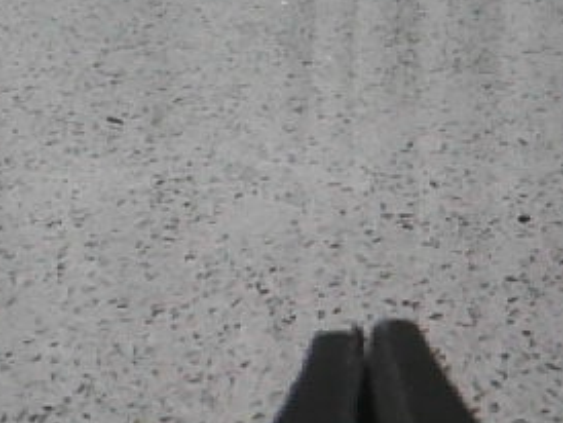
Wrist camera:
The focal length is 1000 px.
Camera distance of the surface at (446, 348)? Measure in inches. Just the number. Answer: 8.6
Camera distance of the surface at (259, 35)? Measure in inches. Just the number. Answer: 13.9
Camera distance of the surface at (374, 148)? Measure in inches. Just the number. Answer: 11.3
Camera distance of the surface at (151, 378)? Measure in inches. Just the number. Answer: 8.5
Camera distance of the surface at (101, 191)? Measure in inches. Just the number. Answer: 10.9
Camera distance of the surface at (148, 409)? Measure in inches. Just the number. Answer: 8.3
